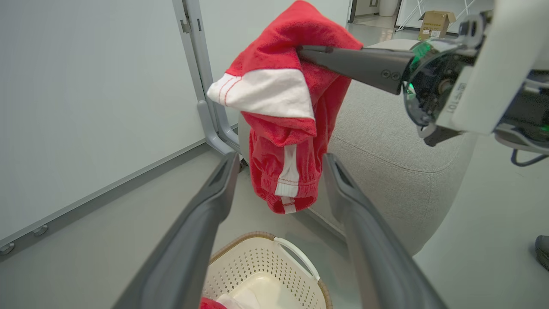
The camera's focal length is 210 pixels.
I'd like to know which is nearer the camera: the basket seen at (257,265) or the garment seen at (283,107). The garment, it seems.
